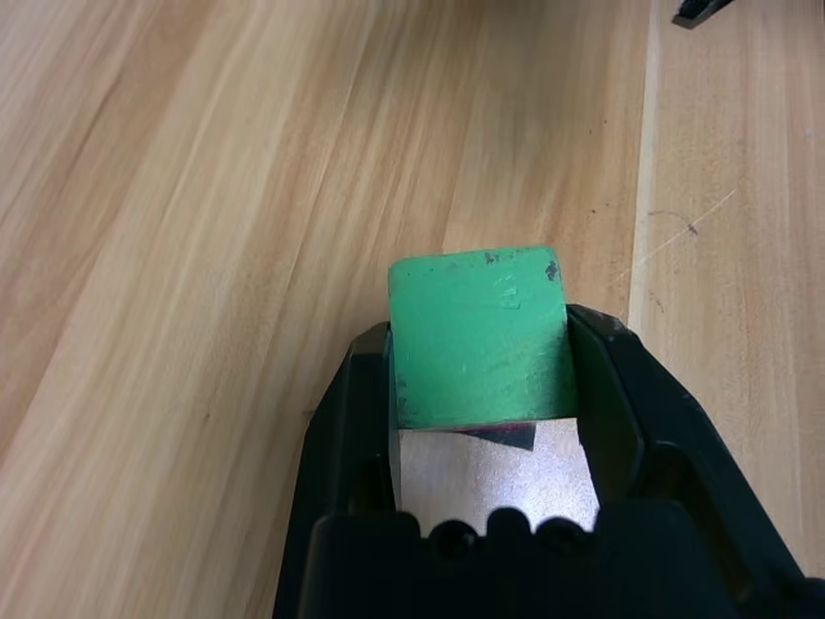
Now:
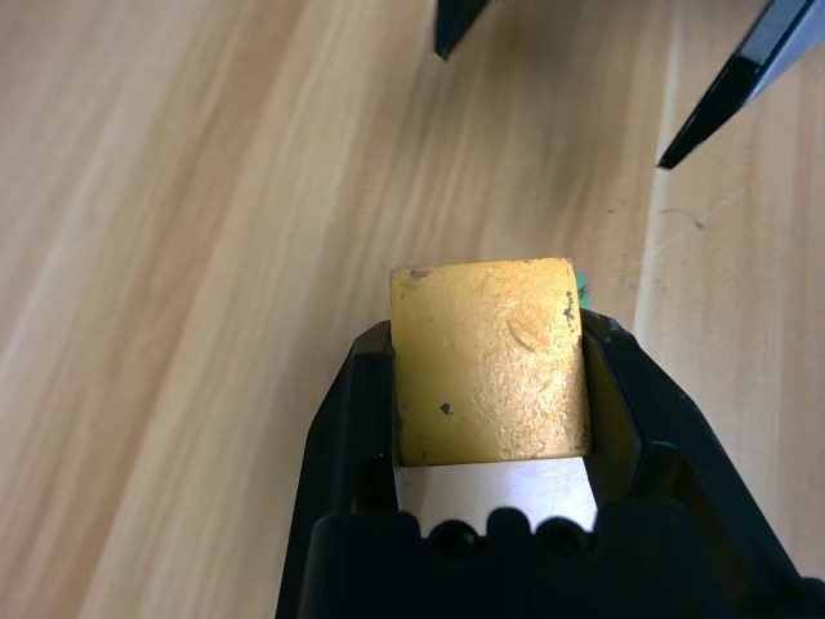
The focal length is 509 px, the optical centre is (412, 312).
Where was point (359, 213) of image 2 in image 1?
[292, 209]
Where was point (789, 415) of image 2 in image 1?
[809, 450]
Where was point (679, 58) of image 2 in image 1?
[659, 48]
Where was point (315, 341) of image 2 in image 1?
[233, 368]
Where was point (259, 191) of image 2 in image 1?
[167, 181]
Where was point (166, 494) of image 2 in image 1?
[12, 587]
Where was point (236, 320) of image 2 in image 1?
[129, 342]
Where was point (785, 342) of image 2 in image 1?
[797, 363]
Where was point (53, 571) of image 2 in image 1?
out of view
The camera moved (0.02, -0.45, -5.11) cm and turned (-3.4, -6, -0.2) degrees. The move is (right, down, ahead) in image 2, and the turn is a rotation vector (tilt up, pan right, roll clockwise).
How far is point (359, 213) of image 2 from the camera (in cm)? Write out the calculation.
Same point in image 1: (292, 209)
Lens distortion: small
With the camera's turn undone = (292, 209) rotated by (3.4, 6, 0.2) degrees = (346, 179)
Shift in y = 179 − 213 = -34 px
Pixels from centre = 179 − 312 = -133 px
Depth = (focal length × move down − pixels from centre × move ahead) / shift = (509 × (-0.45) − (-133) × (-5.11)) / (-34) = (-229.05 − 679.63) / (-34) = -908.68 / (-34) = 26.7 cm
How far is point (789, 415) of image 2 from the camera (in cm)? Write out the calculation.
Same point in image 1: (809, 450)
Lens distortion: small
With the camera's turn undone = (809, 450) rotated by (3.4, 6, 0.2) degrees = (895, 431)
Shift in x = 895 − 789 = 106 px
Pixels from centre = 895 − 412 = 483 px
Depth = (focal length × move right − pixels from centre × move ahead) / shift = (509 × 0.02 − 483 × (-5.11)) / 106 = (10.18 − (-2468.13)) / 106 = 2478.31 / 106 = 23.4 cm
